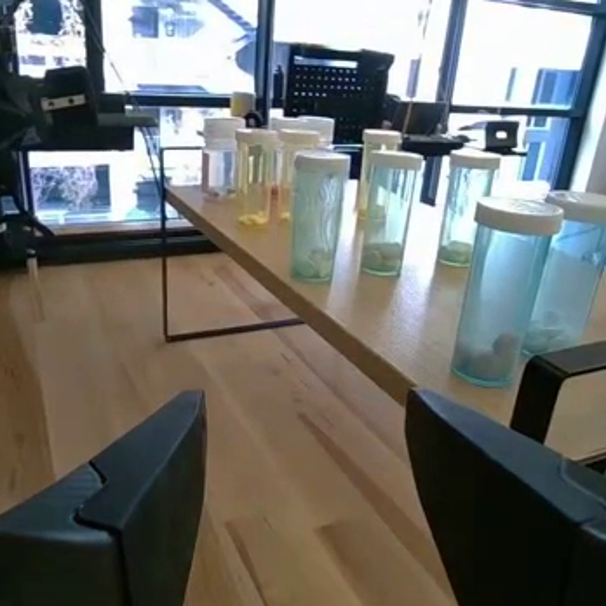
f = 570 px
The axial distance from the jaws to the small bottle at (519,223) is 9 cm.
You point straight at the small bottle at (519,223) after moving 8 cm right and 2 cm up.
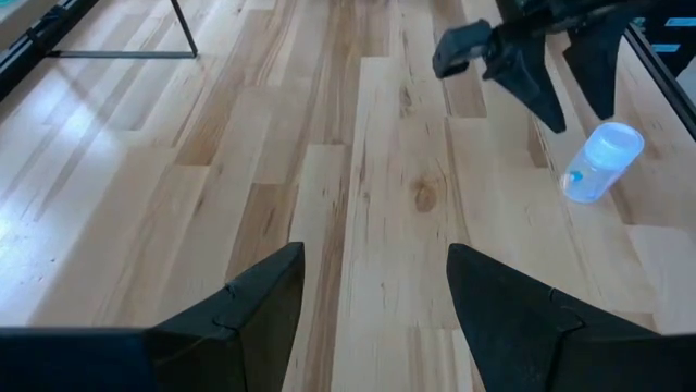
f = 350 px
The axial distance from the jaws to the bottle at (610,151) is 14 cm.
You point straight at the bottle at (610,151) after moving 17 cm right and 0 cm up.
